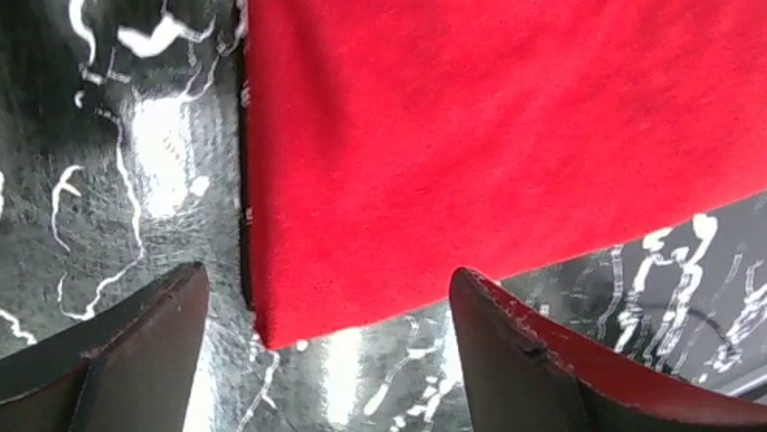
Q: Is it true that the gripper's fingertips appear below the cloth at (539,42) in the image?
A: Yes.
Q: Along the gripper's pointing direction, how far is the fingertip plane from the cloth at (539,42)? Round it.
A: Approx. 0.09 meters.
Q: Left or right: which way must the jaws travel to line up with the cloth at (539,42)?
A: Right, that's it.
